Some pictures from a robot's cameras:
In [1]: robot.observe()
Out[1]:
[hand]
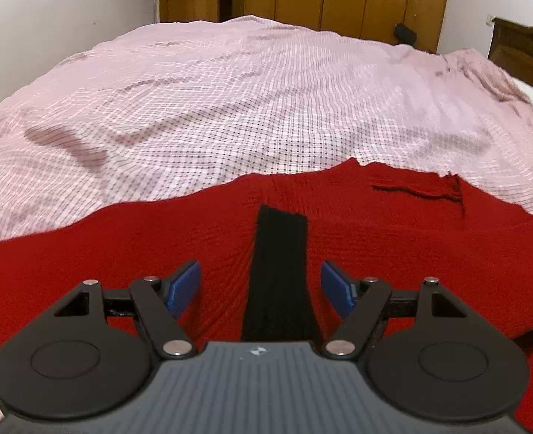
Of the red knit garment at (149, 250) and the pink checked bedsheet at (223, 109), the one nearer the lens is the red knit garment.
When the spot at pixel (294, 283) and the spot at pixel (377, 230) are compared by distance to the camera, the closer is the spot at pixel (294, 283).
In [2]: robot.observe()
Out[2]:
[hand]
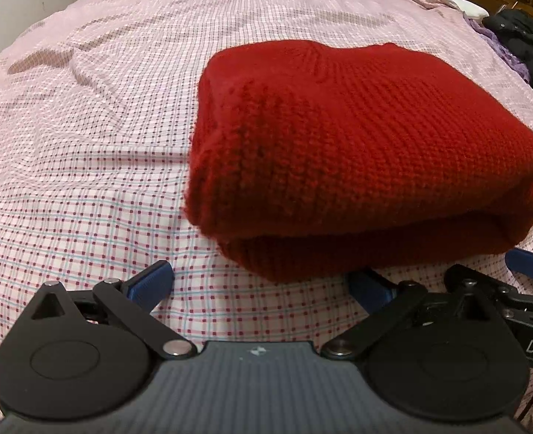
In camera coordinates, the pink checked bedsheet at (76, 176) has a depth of 18.3 centimeters.
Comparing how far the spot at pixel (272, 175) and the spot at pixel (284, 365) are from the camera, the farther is the spot at pixel (272, 175).
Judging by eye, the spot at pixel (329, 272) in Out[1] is 13.5 centimeters from the camera.
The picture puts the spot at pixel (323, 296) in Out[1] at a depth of 17.4 centimeters.
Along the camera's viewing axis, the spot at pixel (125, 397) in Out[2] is 4.2 centimeters out.
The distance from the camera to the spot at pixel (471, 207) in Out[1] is 25.3 centimeters.
